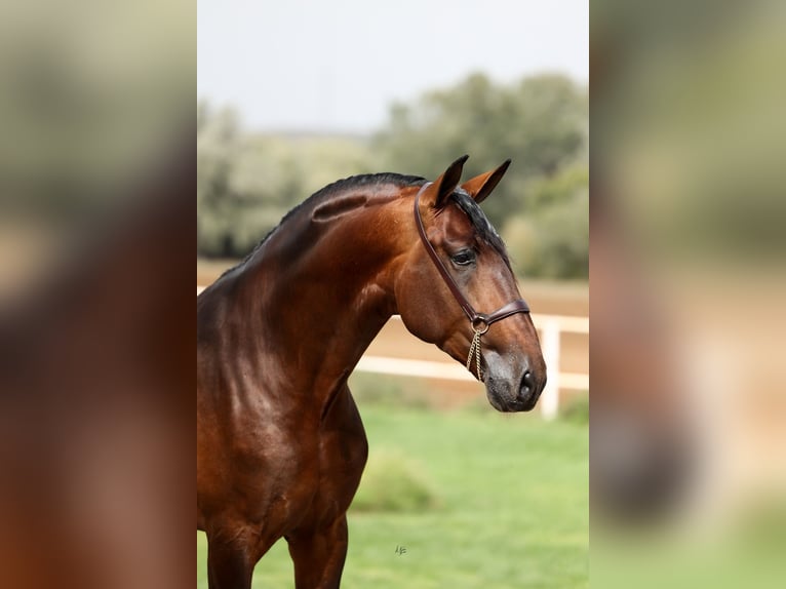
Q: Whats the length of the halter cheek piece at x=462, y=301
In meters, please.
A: about 0.51 metres
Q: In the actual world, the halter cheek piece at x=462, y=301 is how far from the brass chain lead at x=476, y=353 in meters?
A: about 0.14 metres
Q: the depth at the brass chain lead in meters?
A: about 3.87 metres
